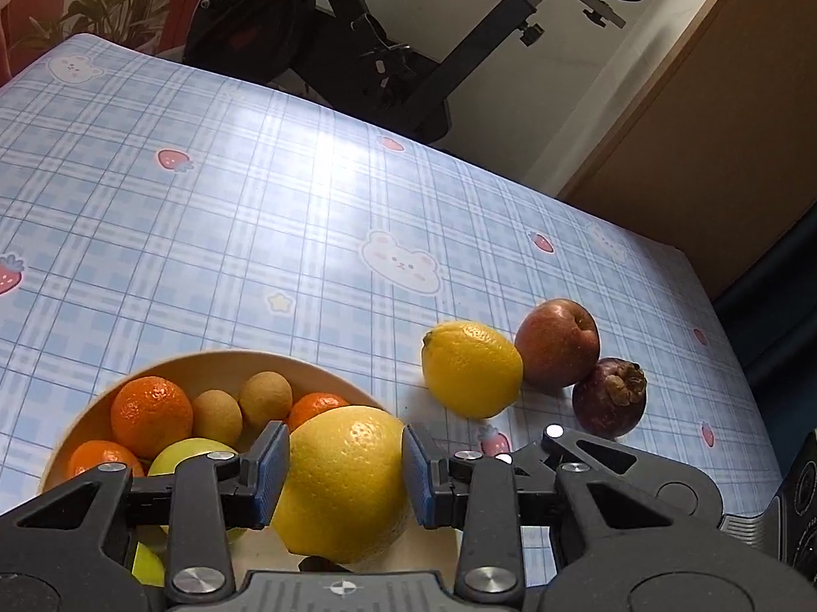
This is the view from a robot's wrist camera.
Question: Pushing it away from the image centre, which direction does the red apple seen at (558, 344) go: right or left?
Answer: Right.

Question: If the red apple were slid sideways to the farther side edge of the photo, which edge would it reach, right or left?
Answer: Left.

